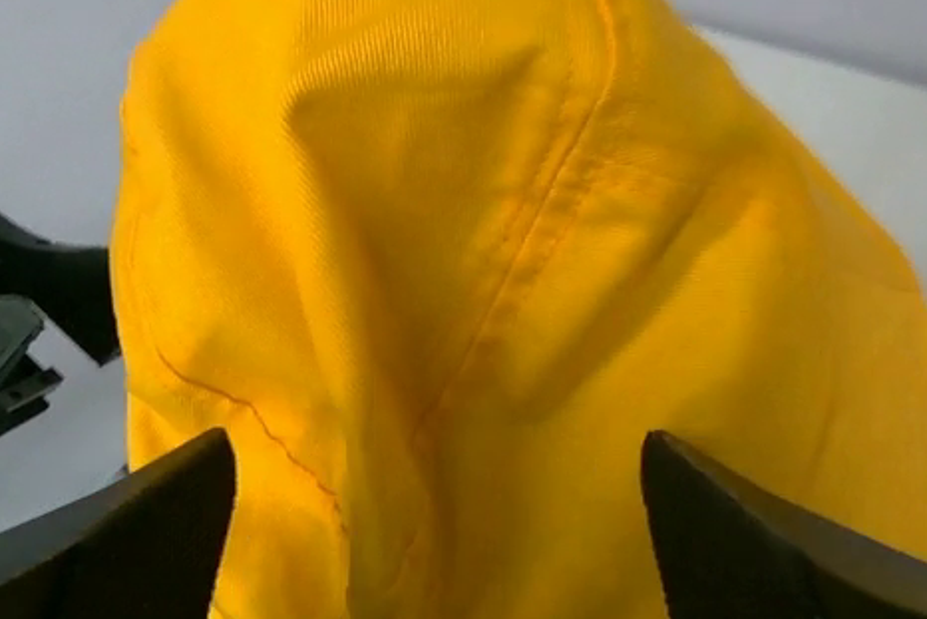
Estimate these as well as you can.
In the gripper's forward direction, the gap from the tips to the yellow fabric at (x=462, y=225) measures 3.6 cm.
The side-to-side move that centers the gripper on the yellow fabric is 0.4 cm to the right.
